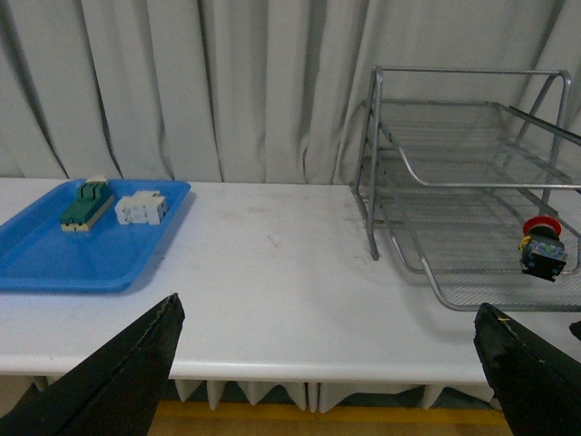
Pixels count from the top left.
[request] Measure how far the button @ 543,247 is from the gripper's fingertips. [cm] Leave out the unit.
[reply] 39.0
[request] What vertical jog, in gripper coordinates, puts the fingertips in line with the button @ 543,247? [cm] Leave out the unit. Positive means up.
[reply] -14.7
